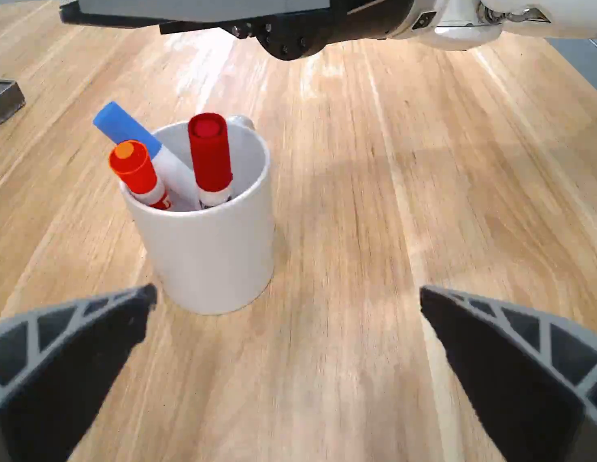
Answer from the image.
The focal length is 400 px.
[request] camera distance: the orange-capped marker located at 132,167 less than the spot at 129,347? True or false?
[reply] False.
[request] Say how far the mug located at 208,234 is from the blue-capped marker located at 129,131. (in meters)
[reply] The mug located at 208,234 and the blue-capped marker located at 129,131 are 0.063 meters apart.
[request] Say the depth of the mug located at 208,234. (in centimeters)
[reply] The depth of the mug located at 208,234 is 19.8 centimeters.
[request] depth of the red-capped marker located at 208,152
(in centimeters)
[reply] The camera is separated from the red-capped marker located at 208,152 by 16.5 centimeters.
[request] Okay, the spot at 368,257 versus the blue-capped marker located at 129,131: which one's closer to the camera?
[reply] Checking the spot at 368,257 against the blue-capped marker located at 129,131, the one with less depth is the blue-capped marker located at 129,131.
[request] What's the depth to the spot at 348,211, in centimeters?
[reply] The camera is separated from the spot at 348,211 by 31.9 centimeters.
